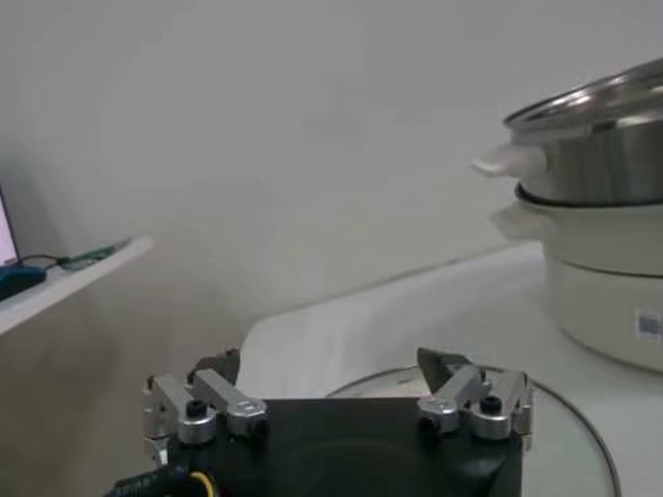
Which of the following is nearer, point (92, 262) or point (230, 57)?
point (92, 262)

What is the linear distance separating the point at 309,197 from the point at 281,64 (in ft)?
0.695

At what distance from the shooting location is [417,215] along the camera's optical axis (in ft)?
2.408

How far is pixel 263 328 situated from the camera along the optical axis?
730 millimetres

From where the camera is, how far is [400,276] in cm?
76.0

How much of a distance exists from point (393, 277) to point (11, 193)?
710 mm

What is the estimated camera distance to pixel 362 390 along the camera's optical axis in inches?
18.39

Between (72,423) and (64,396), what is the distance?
6.4 centimetres

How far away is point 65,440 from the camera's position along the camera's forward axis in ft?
2.964

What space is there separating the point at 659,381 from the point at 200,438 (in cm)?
36.0

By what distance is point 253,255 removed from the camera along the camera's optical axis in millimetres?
772

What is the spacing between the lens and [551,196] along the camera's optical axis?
0.384m

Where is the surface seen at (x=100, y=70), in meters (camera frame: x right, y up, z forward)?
(-0.381, 0.292, 0.711)

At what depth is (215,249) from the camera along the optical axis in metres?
0.774

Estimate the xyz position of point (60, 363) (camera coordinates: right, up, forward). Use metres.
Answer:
(-0.552, -0.234, 0.862)

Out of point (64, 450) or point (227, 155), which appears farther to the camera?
point (64, 450)

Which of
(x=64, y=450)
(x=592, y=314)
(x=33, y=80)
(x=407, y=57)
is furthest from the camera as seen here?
(x=64, y=450)

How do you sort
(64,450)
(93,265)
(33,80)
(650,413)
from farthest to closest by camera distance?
(64,450)
(33,80)
(93,265)
(650,413)

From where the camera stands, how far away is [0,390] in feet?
2.936

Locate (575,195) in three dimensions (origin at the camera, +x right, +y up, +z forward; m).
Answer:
(0.189, 0.041, 0.358)

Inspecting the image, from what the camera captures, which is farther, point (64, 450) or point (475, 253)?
point (64, 450)

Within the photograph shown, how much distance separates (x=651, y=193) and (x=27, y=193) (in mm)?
903

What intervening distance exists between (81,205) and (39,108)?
0.177m
